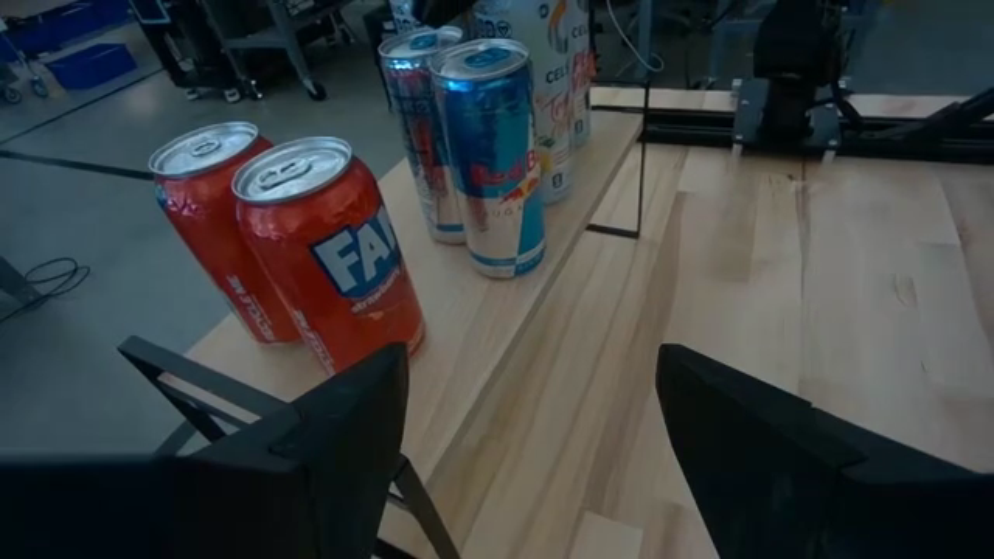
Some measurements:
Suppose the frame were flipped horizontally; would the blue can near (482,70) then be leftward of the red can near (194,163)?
yes
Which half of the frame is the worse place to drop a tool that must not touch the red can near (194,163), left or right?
left
